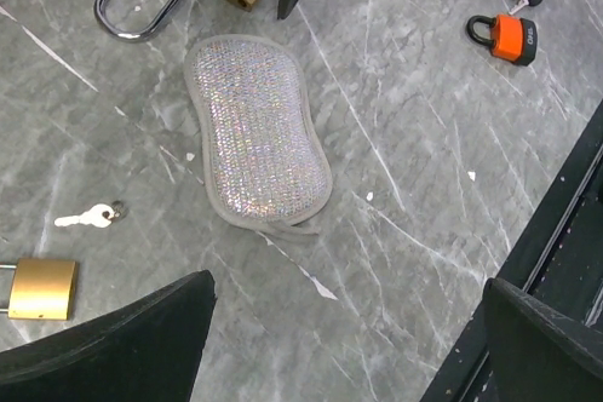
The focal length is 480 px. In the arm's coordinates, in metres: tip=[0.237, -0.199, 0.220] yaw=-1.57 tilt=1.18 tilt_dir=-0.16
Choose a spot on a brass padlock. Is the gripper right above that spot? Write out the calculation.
Brass padlock: pixel (44, 282)
Spot straight below the gripper: (253, 328)
Gap right in the image ≈ -0.129 m
Gap up in the image ≈ 0.020 m
Image right, in the arm's axes = (cos(yaw), sin(yaw)) = (cos(-1.57), sin(-1.57)) = (0.001, -1.000)
Image up, in the arm's axes = (-sin(yaw), cos(yaw)) = (1.000, 0.001)
Move = gap right × image right + gap up × image up = -0.129 × (0.001, -1.000) + 0.020 × (1.000, 0.001) = (0.020, 0.129) m
Target = tip + move = (0.237, -0.199) + (0.020, 0.129) = (0.257, -0.070) m
Length of the move = √(0.020² + 0.129²) = 0.131 m
Lined up (within 0.02 m)? 0.131 ≥ 0.02, so no
